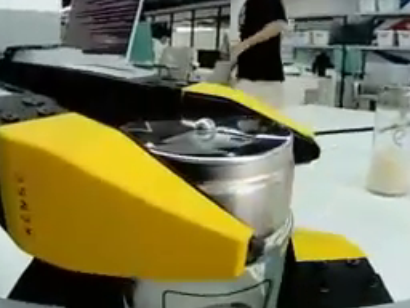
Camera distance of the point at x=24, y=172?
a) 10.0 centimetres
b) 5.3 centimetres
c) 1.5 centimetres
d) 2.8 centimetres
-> b)
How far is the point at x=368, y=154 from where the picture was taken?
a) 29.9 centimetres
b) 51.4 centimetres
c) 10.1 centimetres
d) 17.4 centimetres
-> b)
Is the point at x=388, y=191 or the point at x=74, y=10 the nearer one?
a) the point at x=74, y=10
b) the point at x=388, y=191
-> b)
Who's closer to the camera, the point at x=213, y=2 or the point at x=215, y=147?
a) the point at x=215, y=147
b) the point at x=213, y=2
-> a)
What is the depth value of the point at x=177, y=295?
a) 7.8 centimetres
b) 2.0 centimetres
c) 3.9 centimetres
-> a)
